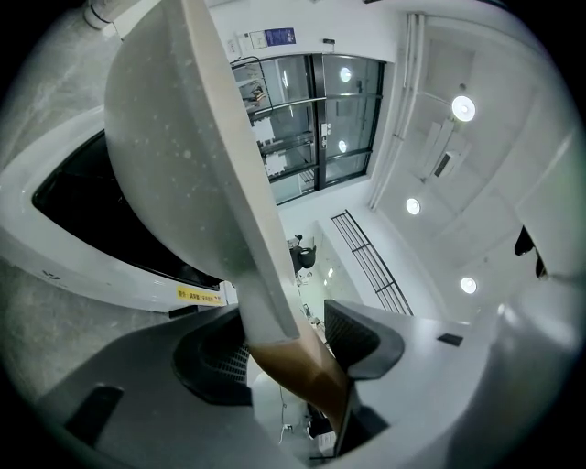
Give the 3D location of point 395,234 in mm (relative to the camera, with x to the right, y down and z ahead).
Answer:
(3784, -14, 4305)

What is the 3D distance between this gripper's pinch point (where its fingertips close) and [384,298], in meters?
4.550

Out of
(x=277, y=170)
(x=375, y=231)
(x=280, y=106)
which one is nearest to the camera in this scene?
(x=280, y=106)

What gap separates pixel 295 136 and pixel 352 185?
2.372m

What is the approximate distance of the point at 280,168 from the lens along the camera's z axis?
121.82 inches

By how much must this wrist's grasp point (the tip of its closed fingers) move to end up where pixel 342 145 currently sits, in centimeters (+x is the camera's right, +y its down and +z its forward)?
(140.0, -245.2, 309.4)

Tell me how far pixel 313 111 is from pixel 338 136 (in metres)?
1.014

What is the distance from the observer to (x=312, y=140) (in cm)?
278.2

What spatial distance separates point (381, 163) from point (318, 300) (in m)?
5.901

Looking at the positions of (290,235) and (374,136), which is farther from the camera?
(290,235)

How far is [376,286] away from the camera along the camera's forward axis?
3522 millimetres

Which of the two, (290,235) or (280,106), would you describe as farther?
(290,235)

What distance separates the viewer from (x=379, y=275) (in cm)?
366.5

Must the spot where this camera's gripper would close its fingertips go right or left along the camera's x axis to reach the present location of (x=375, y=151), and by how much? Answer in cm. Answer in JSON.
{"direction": "right", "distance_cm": 252.3}

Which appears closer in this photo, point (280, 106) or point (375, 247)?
point (280, 106)

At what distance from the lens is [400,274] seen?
357.9cm

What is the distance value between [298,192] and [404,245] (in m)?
4.084

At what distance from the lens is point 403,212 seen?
3995 millimetres

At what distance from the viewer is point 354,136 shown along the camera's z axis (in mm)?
3057

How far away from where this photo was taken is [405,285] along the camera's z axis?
339.0 centimetres

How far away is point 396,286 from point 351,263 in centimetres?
158.5

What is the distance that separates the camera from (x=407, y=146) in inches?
112.83

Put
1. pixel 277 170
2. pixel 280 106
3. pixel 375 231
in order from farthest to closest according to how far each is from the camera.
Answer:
pixel 375 231, pixel 277 170, pixel 280 106

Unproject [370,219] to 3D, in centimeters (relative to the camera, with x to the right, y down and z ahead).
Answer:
(296.3, -55.9, 469.2)

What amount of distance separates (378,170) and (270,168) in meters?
3.462

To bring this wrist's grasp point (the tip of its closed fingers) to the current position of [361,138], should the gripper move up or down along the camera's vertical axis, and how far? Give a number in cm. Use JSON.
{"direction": "up", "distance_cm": 274.0}

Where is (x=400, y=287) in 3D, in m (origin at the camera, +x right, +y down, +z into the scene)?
(3.336, 1.601, 3.389)
